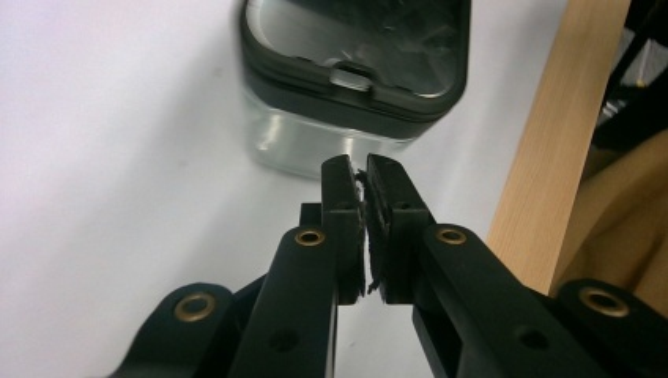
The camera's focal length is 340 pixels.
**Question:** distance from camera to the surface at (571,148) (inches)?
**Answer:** 9.8 in

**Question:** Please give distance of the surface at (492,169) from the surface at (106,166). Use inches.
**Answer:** 8.4 in

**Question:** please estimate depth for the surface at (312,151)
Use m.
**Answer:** 0.186 m

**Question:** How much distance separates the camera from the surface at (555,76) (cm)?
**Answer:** 26.1 cm

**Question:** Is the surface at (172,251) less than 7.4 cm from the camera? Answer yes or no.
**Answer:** No

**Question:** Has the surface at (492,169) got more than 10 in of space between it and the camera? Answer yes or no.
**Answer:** No

